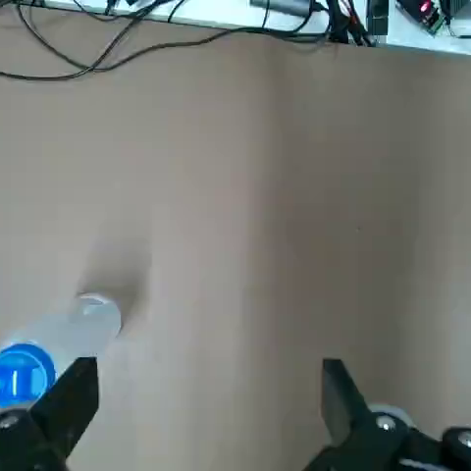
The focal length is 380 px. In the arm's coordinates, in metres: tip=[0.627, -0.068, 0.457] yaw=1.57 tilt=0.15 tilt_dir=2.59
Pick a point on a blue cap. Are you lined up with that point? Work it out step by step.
Blue cap: at (20, 373)
Where the gripper would land: (209, 273)
Gap right in the image ~ -0.177 m
Gap up in the image ~ -0.072 m
Image right, in the arm's axes = (cos(yaw), sin(yaw)) = (cos(1.57), sin(1.57)) = (0.001, 1.000)
Image up, in the arm's axes = (-sin(yaw), cos(yaw)) = (-1.000, 0.001)
Move = gap right * image right + gap up * image up = -0.177 * (0.001, 1.000) + (-0.072) * (-1.000, 0.001) = (0.072, -0.177) m
Goal = tip + move = (0.627, -0.068) + (0.072, -0.177) = (0.699, -0.245) m
Distance to move = sqrt(0.072**2 + (-0.177)**2) = 0.191 m
Lined up (within 0.02 m)? 0.191 >= 0.02, so no
